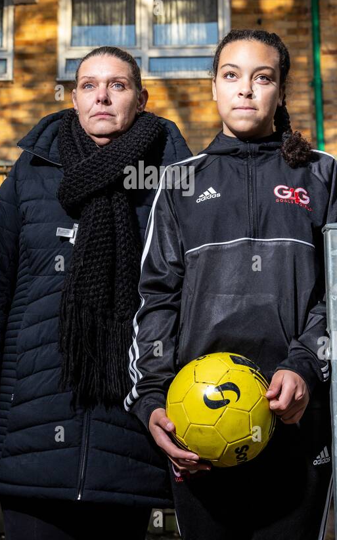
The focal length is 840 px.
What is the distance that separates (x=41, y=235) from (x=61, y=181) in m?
0.19

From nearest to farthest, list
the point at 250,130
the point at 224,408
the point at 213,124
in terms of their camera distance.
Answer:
the point at 224,408 < the point at 250,130 < the point at 213,124

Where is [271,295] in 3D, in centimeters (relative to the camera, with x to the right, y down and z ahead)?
(29, 7, 236)

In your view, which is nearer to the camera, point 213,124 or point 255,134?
point 255,134

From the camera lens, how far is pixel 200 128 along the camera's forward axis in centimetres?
1018

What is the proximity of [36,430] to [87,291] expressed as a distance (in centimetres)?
46

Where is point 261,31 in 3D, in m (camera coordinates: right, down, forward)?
(0.30, -0.77, 2.67)

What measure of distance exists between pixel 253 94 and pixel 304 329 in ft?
2.40

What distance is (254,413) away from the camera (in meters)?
2.16

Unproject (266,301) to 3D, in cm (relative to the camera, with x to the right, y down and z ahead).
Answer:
(27, 9, 236)

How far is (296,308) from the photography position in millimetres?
2405

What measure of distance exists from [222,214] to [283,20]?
28.0 feet

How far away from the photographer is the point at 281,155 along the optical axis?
8.40ft

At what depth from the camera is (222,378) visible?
2172mm

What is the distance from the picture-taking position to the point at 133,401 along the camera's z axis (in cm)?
252

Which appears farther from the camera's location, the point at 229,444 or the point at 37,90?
the point at 37,90

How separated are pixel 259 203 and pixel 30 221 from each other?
2.65 ft

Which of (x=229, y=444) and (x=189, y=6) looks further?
(x=189, y=6)

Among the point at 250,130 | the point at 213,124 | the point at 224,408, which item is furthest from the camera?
the point at 213,124

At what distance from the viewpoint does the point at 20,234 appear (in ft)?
9.29

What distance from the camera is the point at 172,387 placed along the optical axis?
231cm

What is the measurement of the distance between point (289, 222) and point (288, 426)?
0.58 metres

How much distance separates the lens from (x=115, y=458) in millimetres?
2595
